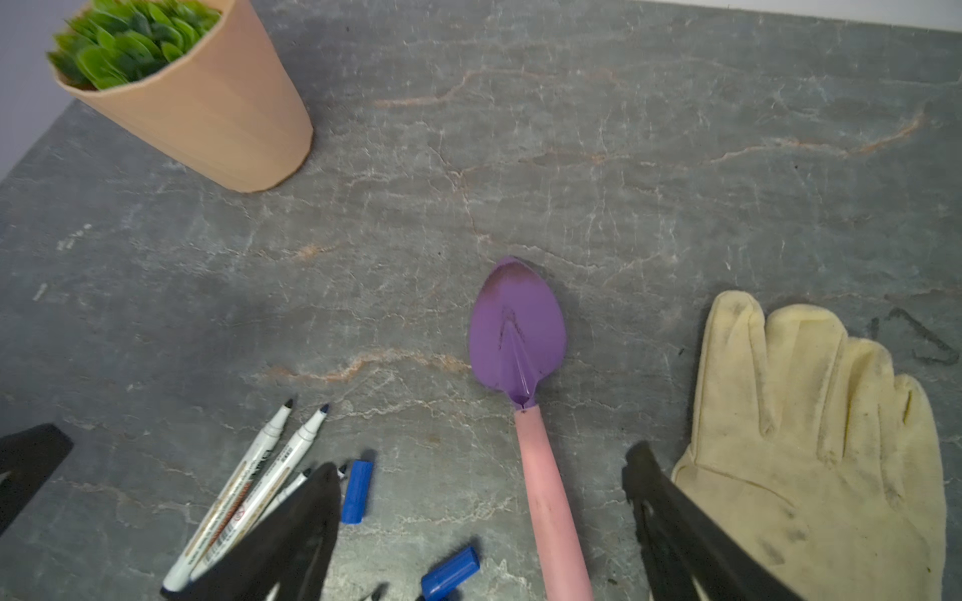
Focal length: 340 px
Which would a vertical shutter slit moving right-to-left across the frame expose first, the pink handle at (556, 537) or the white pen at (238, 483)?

The pink handle.

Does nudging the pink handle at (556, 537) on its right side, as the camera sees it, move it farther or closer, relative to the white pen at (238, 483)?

Closer.

